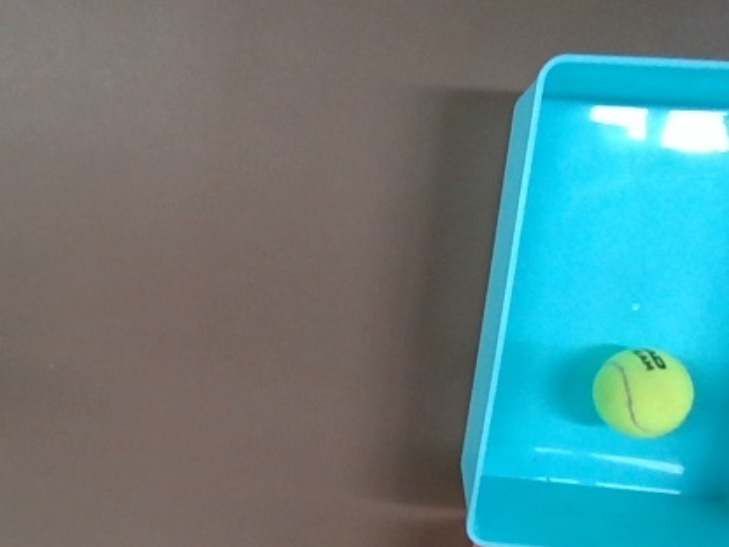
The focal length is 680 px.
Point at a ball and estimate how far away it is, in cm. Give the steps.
Position in the image: (644, 393)
Opposite edges: (644, 349), (644, 437)
Apparent size = 437 - 349 = 88 px
Actual size ≈ 6.3 cm
Distance from the camera = focal length × actual size / apparent size = 680 × 6.3 / 88 = 48.7 cm
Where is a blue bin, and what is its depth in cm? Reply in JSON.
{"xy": [493, 348], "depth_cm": 45.6}
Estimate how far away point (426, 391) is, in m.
0.55
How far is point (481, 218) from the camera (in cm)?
50.9
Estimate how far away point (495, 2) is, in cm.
46.7
